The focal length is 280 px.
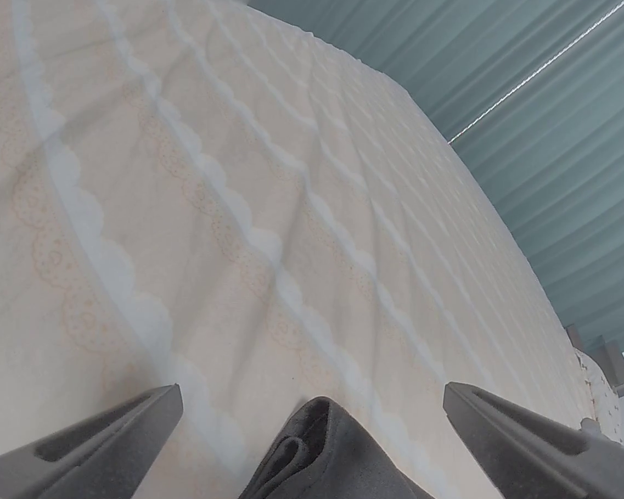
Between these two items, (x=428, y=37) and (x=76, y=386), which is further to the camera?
(x=428, y=37)

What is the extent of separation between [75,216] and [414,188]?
401 mm

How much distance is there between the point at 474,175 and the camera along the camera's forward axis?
54.08 inches

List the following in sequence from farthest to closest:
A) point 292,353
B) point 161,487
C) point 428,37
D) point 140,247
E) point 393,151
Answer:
point 428,37, point 393,151, point 292,353, point 140,247, point 161,487

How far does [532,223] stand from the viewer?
50.64 inches

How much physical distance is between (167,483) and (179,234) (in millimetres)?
104

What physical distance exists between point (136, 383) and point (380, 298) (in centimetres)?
16.6

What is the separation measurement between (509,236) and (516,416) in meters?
1.168

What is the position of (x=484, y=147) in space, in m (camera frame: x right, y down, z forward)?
(0.892, -0.528, 1.292)

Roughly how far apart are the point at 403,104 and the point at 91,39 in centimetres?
90.6

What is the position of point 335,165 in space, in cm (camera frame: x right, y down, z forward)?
(2.2, -8.0, 26.5)

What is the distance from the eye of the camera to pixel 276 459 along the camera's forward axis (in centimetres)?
10.2

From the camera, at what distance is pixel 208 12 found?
10.73 inches

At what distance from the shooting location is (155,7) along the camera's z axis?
0.208 meters

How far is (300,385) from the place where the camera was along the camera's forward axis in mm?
130

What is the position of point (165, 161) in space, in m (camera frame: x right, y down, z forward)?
(-0.080, -0.048, 0.142)

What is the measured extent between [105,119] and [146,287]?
0.100 meters

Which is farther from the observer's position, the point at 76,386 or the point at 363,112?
the point at 363,112

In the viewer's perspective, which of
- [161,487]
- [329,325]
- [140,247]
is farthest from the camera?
[329,325]

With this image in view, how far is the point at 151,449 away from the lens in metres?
0.069

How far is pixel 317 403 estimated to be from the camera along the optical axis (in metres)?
0.122

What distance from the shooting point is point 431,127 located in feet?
3.299

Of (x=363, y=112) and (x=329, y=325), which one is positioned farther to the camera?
(x=363, y=112)
